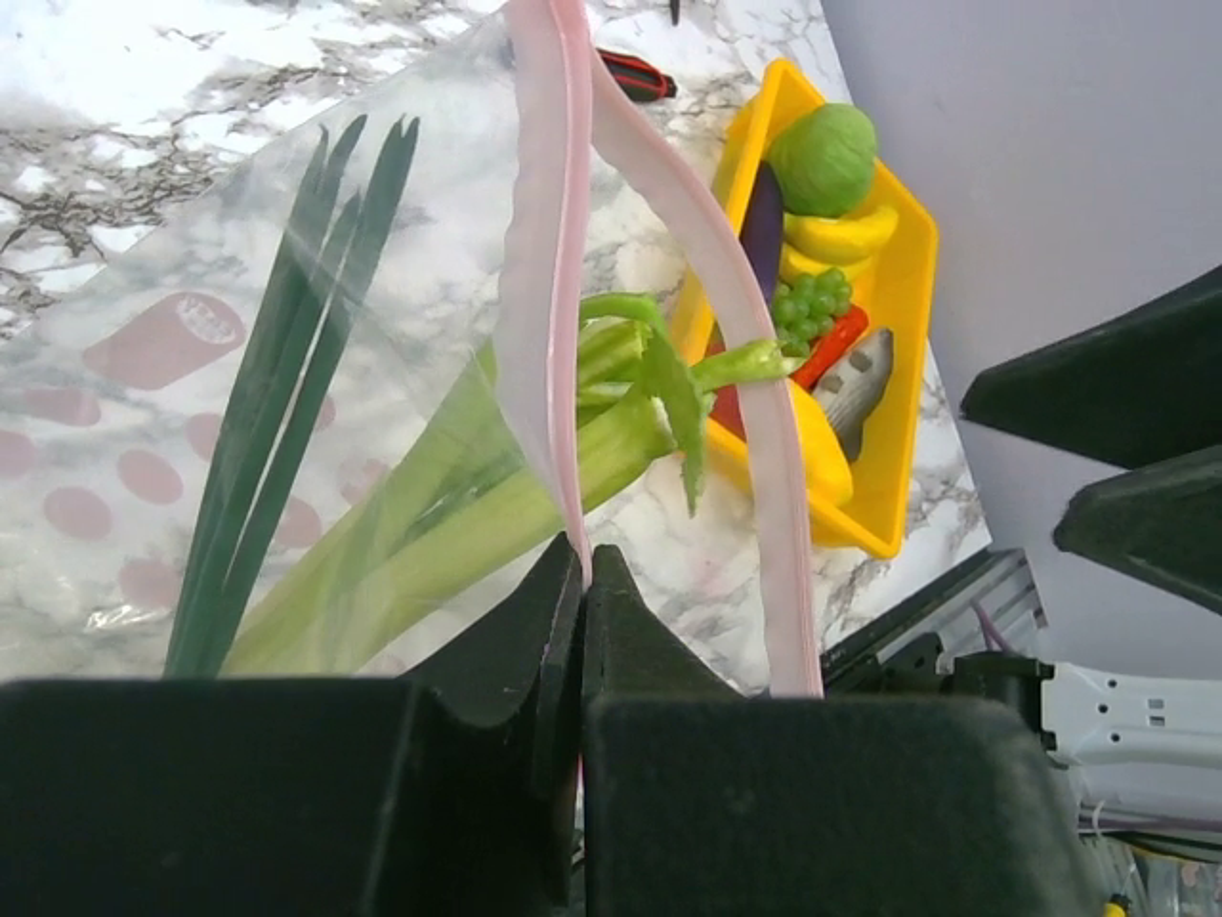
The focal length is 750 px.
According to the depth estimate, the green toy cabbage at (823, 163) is 61.4 centimetres from the camera.
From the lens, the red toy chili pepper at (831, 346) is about 64.5 centimetres away.
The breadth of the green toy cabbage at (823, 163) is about 8.8 centimetres.
